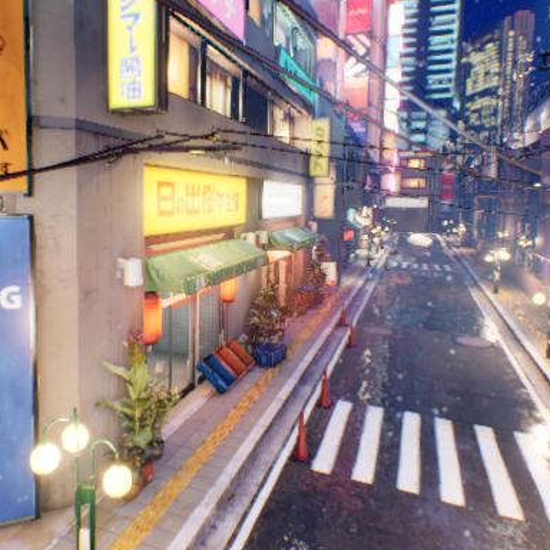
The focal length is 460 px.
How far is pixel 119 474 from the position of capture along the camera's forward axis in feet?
15.2

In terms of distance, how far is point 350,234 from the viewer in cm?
3622

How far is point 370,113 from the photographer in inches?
2018

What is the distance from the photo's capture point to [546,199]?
28.9 metres

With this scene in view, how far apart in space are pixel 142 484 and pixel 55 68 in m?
6.56

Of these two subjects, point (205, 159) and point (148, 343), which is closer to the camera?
point (148, 343)

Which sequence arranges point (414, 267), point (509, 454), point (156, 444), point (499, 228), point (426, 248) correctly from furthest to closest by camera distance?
point (426, 248) > point (499, 228) > point (414, 267) > point (509, 454) > point (156, 444)

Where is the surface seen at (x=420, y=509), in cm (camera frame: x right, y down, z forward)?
(228, 372, 800)

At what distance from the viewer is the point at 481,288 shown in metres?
26.8

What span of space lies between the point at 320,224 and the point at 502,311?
14.5m

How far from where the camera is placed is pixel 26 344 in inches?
240

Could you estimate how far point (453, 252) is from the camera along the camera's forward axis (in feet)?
153

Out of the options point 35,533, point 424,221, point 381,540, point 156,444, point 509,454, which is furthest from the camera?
point 424,221

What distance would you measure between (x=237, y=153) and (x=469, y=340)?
1109cm

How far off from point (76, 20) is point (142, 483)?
7.16 m

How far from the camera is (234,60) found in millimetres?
11708

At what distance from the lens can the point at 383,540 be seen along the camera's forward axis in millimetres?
7222

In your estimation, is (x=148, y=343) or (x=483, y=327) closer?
(x=148, y=343)

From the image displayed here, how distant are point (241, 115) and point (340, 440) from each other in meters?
9.62

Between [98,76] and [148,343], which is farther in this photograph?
[148,343]

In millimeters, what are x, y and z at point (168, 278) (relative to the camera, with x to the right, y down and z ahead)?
(-1975, 38, 8221)

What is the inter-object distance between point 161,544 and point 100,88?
260 inches

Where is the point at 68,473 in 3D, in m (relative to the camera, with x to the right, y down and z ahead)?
(-3.17, 2.99, 6.91)
